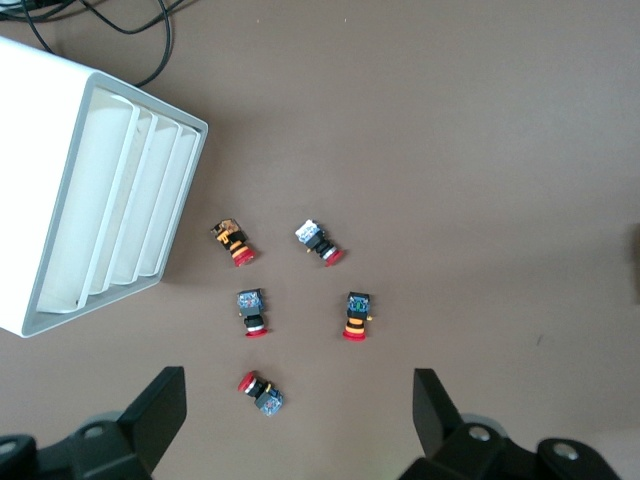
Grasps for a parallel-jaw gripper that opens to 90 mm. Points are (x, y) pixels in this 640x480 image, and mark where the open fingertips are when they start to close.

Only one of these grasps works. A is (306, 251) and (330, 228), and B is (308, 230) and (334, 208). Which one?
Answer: A

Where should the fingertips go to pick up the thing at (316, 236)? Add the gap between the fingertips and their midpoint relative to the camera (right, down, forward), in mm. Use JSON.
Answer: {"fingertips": [[308, 253], [332, 231]], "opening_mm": 53, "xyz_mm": [-5, -3, 638]}

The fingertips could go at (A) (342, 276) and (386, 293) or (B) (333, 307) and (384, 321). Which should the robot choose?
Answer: B

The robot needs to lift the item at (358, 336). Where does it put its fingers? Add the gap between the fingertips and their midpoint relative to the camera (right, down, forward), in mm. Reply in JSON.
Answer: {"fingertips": [[341, 312], [377, 317]], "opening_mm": 60, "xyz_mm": [61, 117, 644]}

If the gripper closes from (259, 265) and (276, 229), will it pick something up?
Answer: No

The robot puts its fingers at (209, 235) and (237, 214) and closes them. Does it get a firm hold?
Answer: Yes

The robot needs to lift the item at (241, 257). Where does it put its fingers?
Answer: [[223, 250], [248, 233]]

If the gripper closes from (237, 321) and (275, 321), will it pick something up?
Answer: Yes

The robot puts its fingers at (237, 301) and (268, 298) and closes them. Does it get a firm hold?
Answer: Yes

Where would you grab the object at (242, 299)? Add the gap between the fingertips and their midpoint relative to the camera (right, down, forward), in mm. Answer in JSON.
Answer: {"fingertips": [[239, 313], [270, 310]], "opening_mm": 55, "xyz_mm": [-117, 115, 661]}

